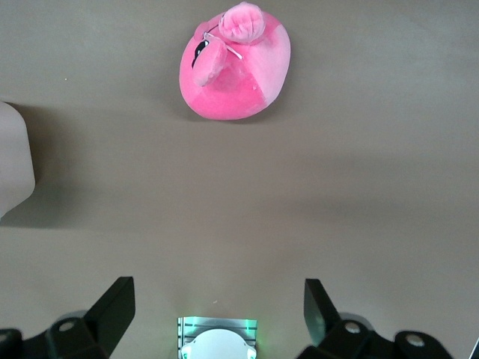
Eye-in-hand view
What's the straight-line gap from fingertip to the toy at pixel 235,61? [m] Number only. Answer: 0.304
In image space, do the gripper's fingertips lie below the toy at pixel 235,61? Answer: yes
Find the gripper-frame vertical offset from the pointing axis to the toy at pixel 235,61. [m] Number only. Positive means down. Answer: -0.189
